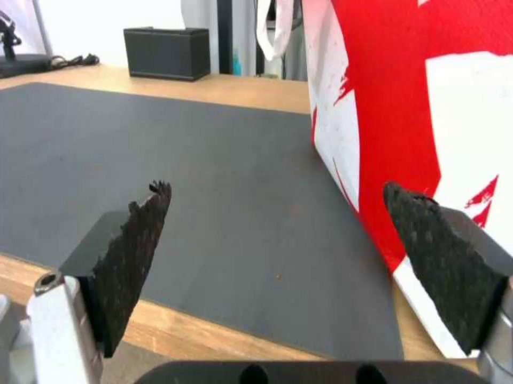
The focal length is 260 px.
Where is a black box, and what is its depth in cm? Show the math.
Location: (161, 54)
Edge pixels: (127, 53), (209, 54)
Size in the image = √((209 - 127)² + (54 - 53)²) = 82 px
Real size ≈ 23.0 cm
Depth = focal length · real size / size in the image = 260 · 23.0 / 82 = 72.9 cm
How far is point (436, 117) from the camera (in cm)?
13.8
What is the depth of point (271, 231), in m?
0.266
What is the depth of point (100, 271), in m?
0.077
